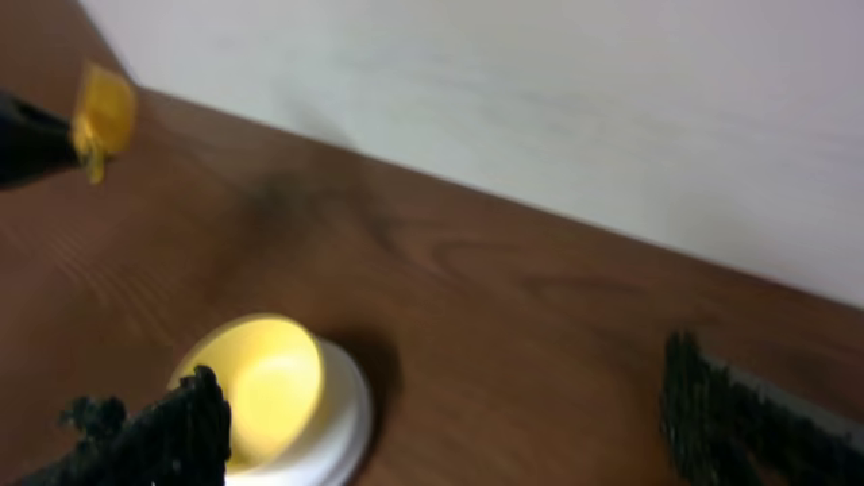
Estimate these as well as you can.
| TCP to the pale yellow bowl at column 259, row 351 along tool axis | 23 centimeters |
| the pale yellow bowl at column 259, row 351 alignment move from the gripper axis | left: 14 centimeters / down: 17 centimeters |
